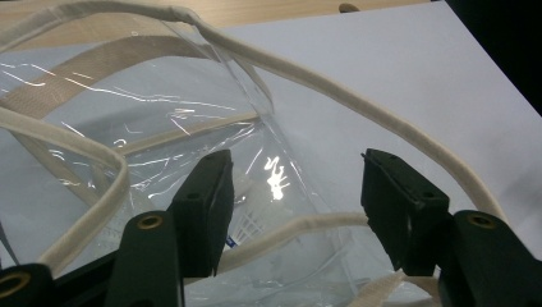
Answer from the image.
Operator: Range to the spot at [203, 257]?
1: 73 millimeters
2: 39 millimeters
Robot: 1
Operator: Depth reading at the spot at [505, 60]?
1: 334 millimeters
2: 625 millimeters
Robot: 2
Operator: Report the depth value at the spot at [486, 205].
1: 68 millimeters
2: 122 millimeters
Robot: 2
